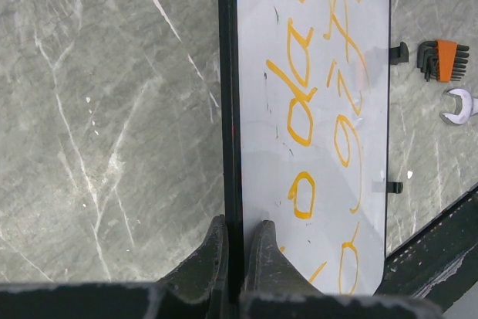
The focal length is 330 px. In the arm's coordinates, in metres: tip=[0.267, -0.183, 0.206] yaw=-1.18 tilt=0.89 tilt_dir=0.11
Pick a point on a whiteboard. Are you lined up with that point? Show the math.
Whiteboard: pixel (313, 44)
Where the gripper would land, going straight down: (192, 196)
Gap right in the picture: about 0.045 m
Gap up in the picture: about 0.095 m
Picture right, in the arm's axes = (cos(yaw), sin(yaw)) = (cos(-1.18), sin(-1.18)) = (0.381, -0.925)
Picture up, in the arm's axes = (-sin(yaw), cos(yaw)) = (0.925, 0.381)
Move = gap right * picture right + gap up * picture up = 0.045 * (0.381, -0.925) + 0.095 * (0.925, 0.381) = (0.105, -0.005) m
New position = tip + move = (0.267, -0.183) + (0.105, -0.005) = (0.372, -0.188) m
Length of the move = sqrt(0.105^2 + (-0.005)^2) = 0.105 m
Lined up (within 0.02 m)? 0.105 >= 0.02, so no
